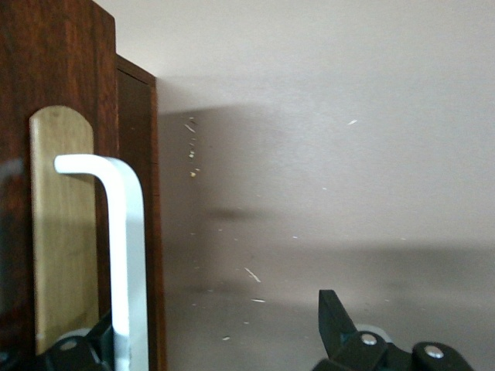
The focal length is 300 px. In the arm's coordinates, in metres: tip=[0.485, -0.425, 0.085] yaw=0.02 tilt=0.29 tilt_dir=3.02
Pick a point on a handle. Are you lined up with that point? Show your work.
Handle: at (124, 232)
Where the gripper would land: (269, 256)
Offset right in the image ≈ -0.019 m
Offset up in the image ≈ 0.049 m
Image right, in the arm's axes = (cos(yaw), sin(yaw)) = (cos(0.02), sin(0.02)) = (1.000, 0.020)
Image up, in the arm's axes = (-sin(yaw), cos(yaw)) = (-0.020, 1.000)
Move = offset right × image right + offset up × image up = -0.019 × (1.000, 0.020) + 0.049 × (-0.020, 1.000) = (-0.020, 0.049) m
New position = tip + move = (0.485, -0.425) + (-0.020, 0.049) = (0.465, -0.376) m
Length of the move = √((-0.020)² + 0.049²) = 0.053 m
Lined up (within 0.02 m)? 0.053 ≥ 0.02, so no
